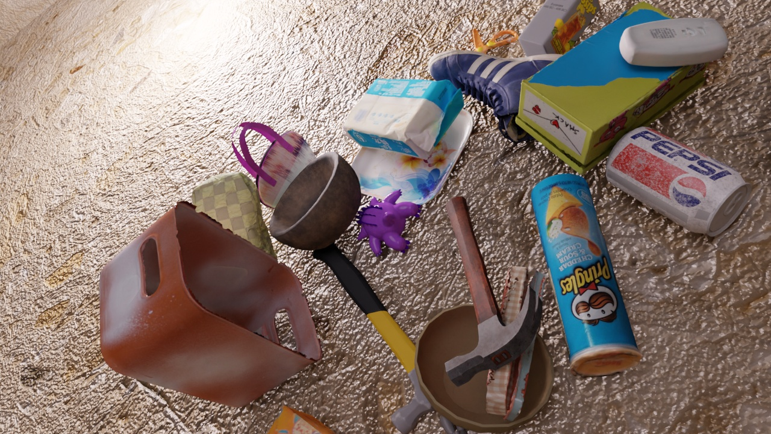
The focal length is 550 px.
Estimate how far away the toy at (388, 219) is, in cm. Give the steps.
Opposite edges: (398, 189), (399, 251)
Actual size across the line of sight ≈ 9.1 cm
Size in the image = √((399 - 398)² + (251 - 189)²) = 62 px
Depth = focal length · actual size / size in the image = 550 · 9.1 / 62 = 80.7 cm
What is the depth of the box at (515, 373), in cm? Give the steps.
Opposite edges: (528, 267), (500, 416)
Actual size across the line of sight ≈ 16.4 cm
Size in the image = √((528 - 500)² + (416 - 267)²) = 152 px
Depth = focal length · actual size / size in the image = 550 · 16.4 / 152 = 59.3 cm
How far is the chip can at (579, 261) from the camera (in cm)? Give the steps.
Opposite edges: (548, 177), (610, 374)
Actual size across the line of sight ≈ 23.5 cm
Size in the image = √((610 - 548)² + (374 - 177)²) = 207 px
Depth = focal length · actual size / size in the image = 550 · 23.5 / 207 = 62.4 cm
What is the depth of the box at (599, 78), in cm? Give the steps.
Opposite edges: (520, 127), (668, 17)
Actual size across the line of sight ≈ 23.0 cm
Size in the image = √((668 - 520)² + (127 - 17)²) = 184 px
Depth = focal length · actual size / size in the image = 550 · 23.0 / 184 = 68.8 cm
